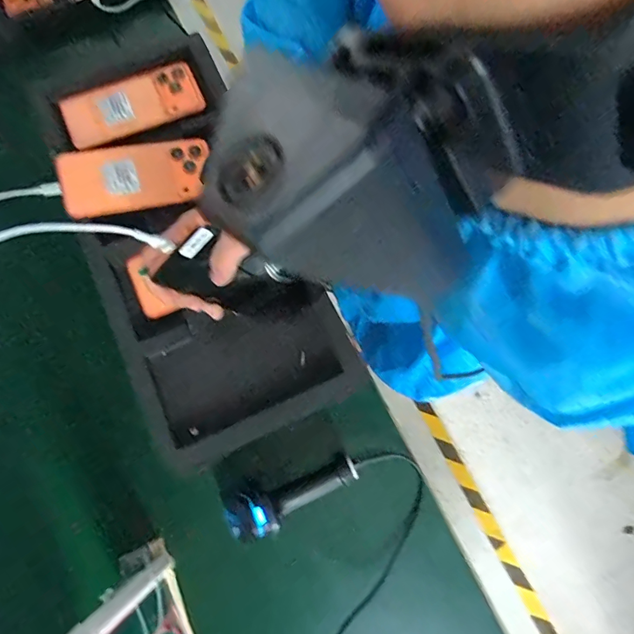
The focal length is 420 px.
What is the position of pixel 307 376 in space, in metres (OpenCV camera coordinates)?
(-0.011, 0.068, 0.482)

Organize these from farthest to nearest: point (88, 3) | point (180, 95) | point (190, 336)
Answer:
point (88, 3)
point (180, 95)
point (190, 336)

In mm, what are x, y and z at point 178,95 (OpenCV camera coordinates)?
(-174, -278, 529)

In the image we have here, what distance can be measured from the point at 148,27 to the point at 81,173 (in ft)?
1.470

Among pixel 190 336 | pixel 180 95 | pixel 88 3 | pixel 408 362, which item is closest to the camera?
pixel 190 336

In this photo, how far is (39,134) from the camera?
2.451 ft

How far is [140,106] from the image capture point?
0.531 metres

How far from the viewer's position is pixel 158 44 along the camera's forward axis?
76.9cm

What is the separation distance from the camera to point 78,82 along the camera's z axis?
28.60 inches

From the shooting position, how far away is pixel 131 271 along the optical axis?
1.477ft

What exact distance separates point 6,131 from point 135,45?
0.265 m

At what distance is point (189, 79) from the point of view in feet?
1.730

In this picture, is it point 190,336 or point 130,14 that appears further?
point 130,14

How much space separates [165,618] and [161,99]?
624 mm

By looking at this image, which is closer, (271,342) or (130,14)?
(271,342)

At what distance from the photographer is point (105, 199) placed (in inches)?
18.30

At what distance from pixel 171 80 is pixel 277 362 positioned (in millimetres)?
380

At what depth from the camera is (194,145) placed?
1.646 ft

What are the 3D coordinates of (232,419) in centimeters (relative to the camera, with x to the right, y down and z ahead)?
(-9.5, 11.5, 47.0)

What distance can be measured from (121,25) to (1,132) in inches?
10.70

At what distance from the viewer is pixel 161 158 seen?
49.1 cm

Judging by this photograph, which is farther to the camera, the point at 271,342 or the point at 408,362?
the point at 408,362
